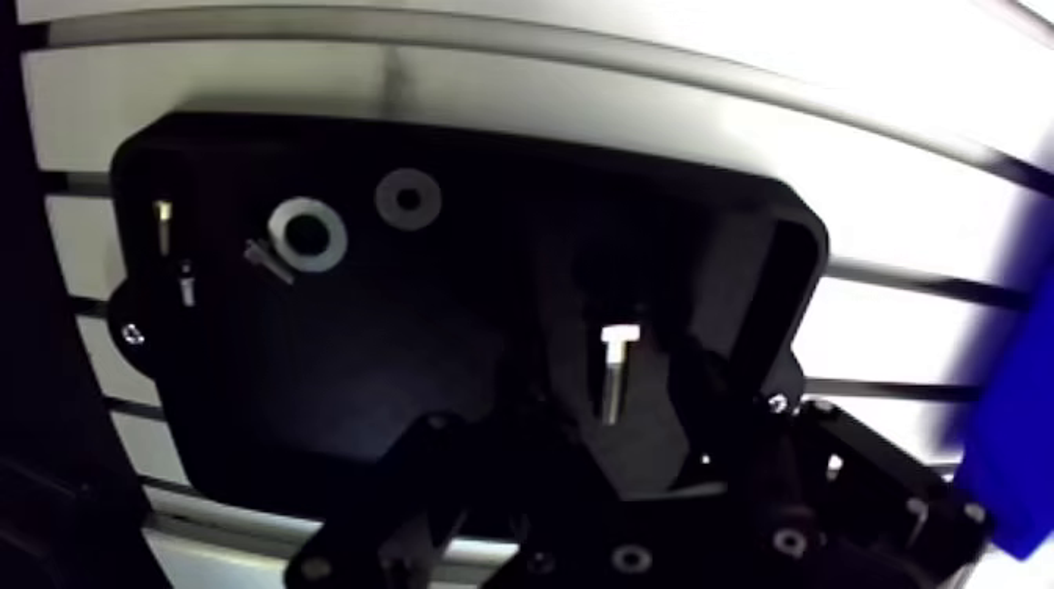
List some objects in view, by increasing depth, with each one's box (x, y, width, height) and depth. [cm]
- metal washer: [375, 168, 67, 64]; 15.5 cm
- silver bolt: [243, 240, 52, 45]; 15.8 cm
- metal washer: [267, 197, 81, 76]; 16.1 cm
- silver bolt: [601, 324, 39, 102]; 16.7 cm
- silver bolt: [121, 323, 23, 23]; 17.6 cm
- black plastic tray: [110, 114, 717, 401]; 19.5 cm

